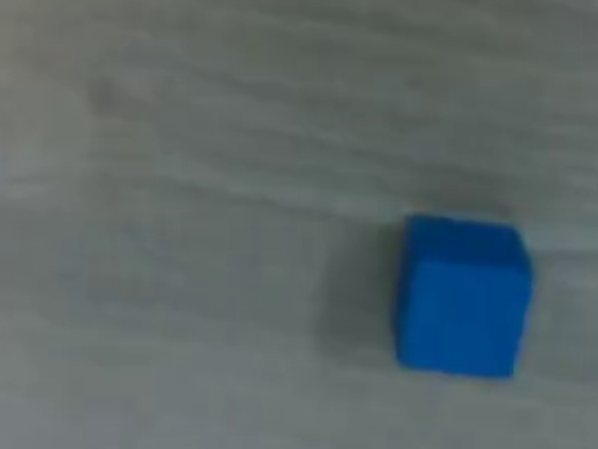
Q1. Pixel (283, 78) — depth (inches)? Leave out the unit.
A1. 11.5

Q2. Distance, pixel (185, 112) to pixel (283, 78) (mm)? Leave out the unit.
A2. 22

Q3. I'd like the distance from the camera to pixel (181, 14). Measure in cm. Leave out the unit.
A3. 28.7

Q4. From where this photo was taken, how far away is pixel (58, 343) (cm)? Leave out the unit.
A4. 31.3

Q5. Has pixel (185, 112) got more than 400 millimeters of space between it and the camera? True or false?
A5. false

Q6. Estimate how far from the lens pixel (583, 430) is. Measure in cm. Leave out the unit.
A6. 32.3

